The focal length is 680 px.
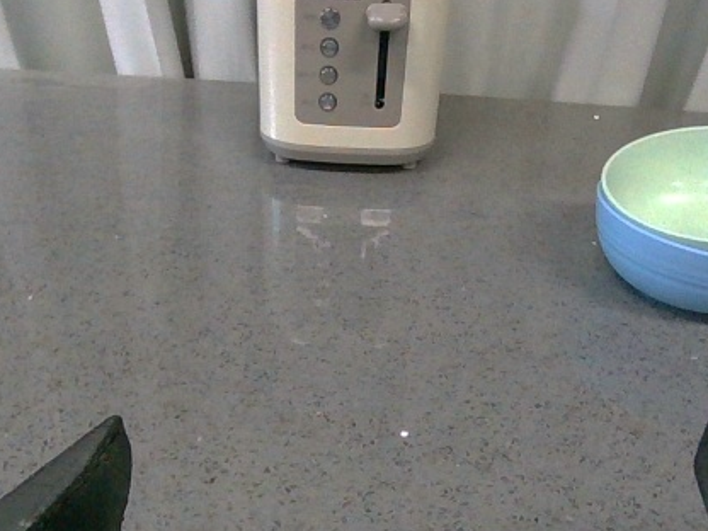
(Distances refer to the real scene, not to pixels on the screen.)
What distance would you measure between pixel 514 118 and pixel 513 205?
242mm

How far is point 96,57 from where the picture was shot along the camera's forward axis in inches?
31.94

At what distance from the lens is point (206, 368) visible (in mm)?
344

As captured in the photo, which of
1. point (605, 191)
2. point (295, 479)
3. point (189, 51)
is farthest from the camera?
point (189, 51)

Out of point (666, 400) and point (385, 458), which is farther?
point (666, 400)

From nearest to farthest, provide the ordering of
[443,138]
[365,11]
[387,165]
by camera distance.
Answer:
[365,11] < [387,165] < [443,138]

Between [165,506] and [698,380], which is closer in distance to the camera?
[165,506]

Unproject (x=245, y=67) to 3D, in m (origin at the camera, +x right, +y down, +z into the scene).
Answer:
(-0.124, -0.226, 0.785)

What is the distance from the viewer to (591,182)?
0.587 metres

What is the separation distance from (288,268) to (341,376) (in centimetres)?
11.3

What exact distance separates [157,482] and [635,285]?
0.297 meters

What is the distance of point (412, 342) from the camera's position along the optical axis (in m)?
0.373

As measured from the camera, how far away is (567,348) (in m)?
0.376

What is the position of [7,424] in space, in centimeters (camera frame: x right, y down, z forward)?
(-15.8, 7.2, 30.2)

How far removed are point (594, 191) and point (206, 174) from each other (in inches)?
12.70

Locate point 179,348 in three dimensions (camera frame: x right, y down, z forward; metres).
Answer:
(-0.093, 0.044, 0.359)

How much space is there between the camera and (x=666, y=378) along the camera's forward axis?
0.356m

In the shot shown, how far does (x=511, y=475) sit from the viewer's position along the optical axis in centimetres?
29.3

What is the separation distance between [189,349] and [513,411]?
0.169 m

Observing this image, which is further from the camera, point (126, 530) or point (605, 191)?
point (605, 191)

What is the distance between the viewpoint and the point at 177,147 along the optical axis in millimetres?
619

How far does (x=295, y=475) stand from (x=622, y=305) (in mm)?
236

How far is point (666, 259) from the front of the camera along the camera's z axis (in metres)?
0.377
